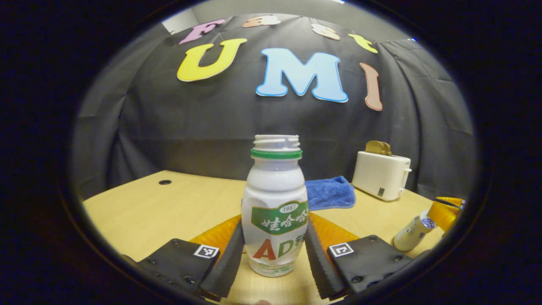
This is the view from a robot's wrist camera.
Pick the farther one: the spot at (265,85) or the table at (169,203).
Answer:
spot at (265,85)
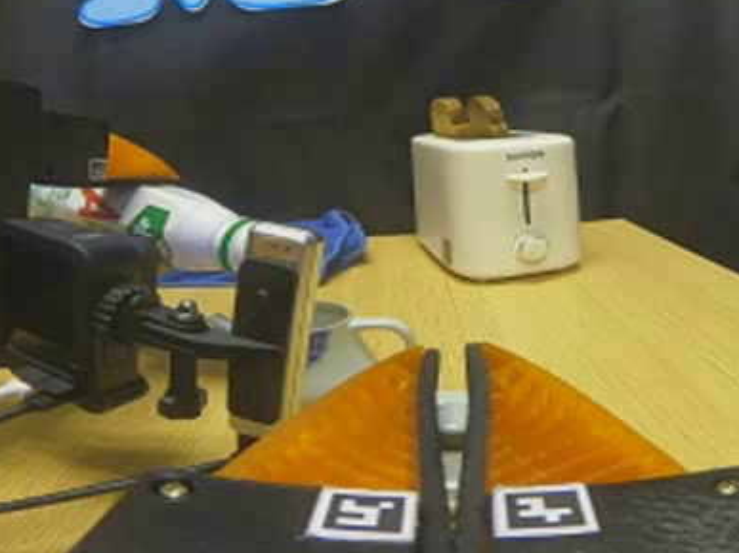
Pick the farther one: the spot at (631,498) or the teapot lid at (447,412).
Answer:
teapot lid at (447,412)
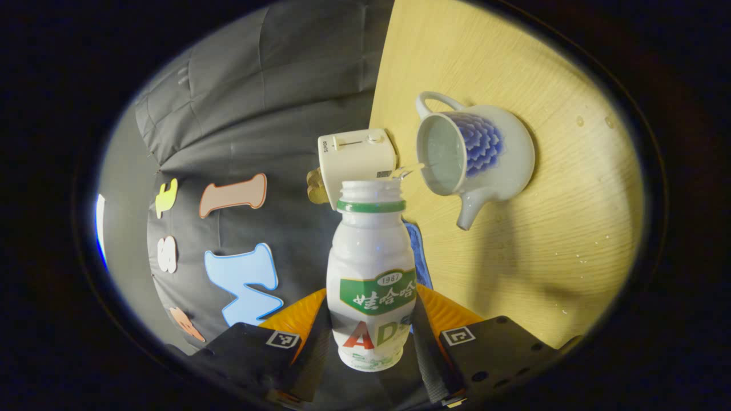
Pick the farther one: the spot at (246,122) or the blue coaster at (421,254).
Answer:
spot at (246,122)
